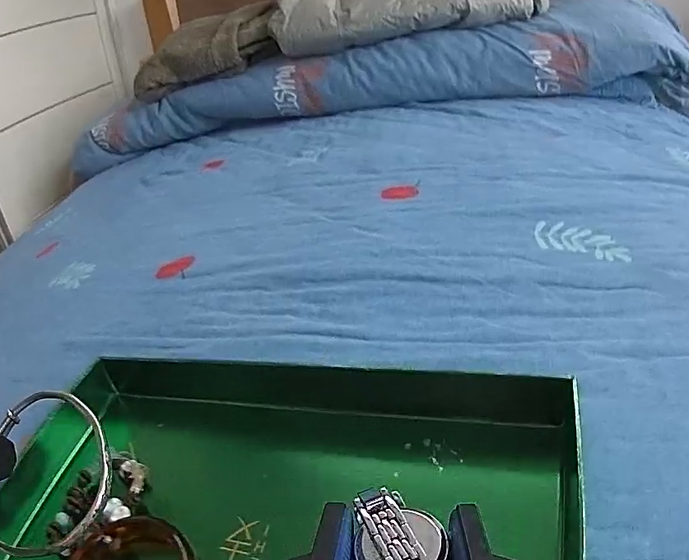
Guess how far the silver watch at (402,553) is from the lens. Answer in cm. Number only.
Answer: 10.4
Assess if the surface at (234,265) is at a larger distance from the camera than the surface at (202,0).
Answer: No
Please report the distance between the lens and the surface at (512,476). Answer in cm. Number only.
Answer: 21.7
